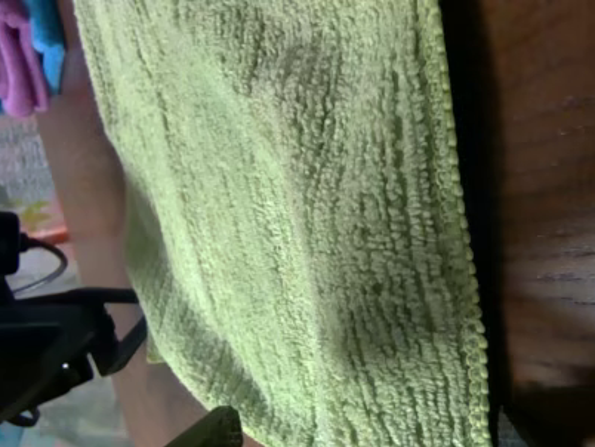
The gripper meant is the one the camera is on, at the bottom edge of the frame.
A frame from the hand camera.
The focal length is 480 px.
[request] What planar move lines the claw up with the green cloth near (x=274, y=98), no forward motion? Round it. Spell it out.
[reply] left: one inch; up: two inches
